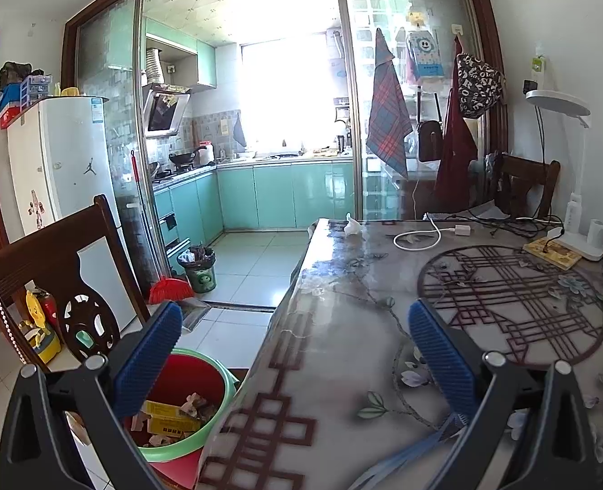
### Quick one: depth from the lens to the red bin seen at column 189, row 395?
about 19.1 inches

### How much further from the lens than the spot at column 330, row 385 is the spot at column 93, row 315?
about 7.3 inches

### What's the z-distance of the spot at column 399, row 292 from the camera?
about 18.7 inches

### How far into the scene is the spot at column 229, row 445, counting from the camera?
about 9.0 inches

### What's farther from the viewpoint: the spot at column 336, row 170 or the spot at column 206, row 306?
the spot at column 336, row 170

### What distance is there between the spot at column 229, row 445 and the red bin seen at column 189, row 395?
about 12.6 inches

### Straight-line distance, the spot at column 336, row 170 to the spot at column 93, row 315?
about 97.7 inches

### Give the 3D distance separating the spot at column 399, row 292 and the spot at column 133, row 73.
about 70.3 inches

